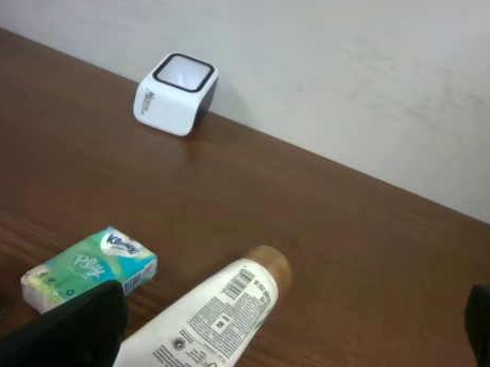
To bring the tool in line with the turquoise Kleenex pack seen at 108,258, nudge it left.
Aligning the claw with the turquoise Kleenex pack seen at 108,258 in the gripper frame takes 14.1cm left and 9.5cm down.
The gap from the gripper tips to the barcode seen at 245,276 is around 18.1cm.
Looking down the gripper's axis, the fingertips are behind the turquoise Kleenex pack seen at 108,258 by 13.7cm.
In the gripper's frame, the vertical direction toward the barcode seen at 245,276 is down.
